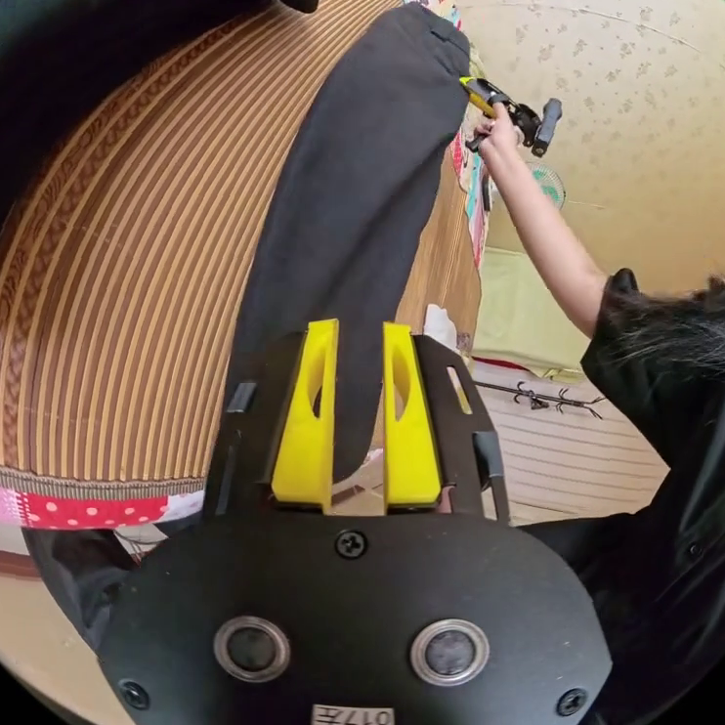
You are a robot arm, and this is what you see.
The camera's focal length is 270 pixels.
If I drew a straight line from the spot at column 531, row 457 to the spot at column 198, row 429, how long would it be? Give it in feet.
9.3
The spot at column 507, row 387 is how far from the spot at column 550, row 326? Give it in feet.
2.2
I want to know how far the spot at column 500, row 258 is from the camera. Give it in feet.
7.2
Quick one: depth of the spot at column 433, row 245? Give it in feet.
2.0
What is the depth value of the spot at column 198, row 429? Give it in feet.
0.7
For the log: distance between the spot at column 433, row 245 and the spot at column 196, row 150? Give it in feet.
1.8
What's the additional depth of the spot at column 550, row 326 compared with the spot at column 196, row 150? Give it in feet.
6.1
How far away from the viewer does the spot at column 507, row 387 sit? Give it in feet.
7.7
